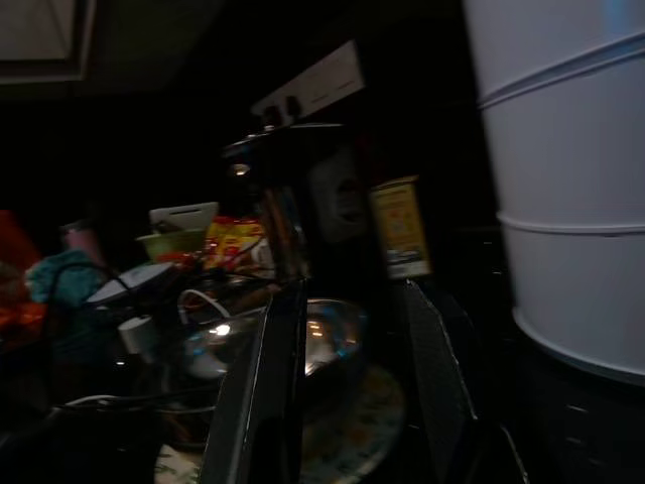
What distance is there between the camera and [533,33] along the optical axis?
0.845ft

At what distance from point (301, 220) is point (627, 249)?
1.228 feet

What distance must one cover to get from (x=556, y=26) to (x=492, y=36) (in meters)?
0.06

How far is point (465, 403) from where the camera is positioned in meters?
0.07

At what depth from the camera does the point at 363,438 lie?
26.9 centimetres

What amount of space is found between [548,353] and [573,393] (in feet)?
0.14

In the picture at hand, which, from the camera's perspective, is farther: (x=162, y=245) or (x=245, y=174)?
(x=162, y=245)

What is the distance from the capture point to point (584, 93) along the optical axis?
242mm

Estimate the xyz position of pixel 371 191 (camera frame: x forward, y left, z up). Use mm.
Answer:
(595, -67, 63)

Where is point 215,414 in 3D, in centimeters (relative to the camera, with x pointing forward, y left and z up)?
(7.0, 1.9, -3.1)

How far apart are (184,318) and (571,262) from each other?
0.47 m

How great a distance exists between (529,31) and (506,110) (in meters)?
0.06

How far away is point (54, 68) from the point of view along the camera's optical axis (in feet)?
3.28

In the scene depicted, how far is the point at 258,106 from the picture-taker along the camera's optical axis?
0.94 meters

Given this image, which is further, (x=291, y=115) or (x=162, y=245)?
(x=162, y=245)

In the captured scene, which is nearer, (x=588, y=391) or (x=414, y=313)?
(x=414, y=313)

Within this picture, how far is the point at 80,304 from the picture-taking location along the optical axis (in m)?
1.00

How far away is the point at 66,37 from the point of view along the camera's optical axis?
917 mm

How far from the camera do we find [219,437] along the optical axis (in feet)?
0.21

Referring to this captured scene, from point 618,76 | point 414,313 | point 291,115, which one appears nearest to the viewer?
point 414,313

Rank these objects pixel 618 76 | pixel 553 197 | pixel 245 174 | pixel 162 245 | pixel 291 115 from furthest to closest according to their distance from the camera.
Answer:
pixel 162 245, pixel 291 115, pixel 245 174, pixel 553 197, pixel 618 76

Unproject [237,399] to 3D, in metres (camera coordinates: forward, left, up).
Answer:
(0.069, 0.015, -0.028)

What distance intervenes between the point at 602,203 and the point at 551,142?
4.9 centimetres
